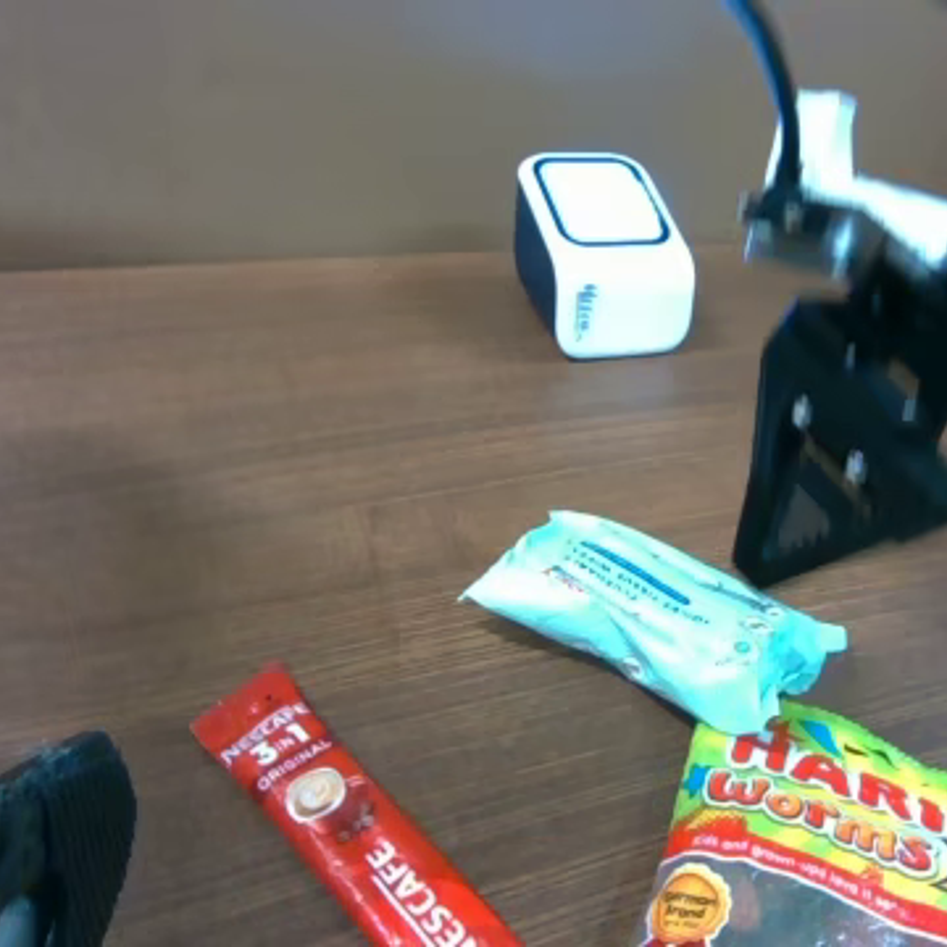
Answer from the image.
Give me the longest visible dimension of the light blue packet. 122mm
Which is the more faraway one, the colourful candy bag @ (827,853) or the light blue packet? The light blue packet
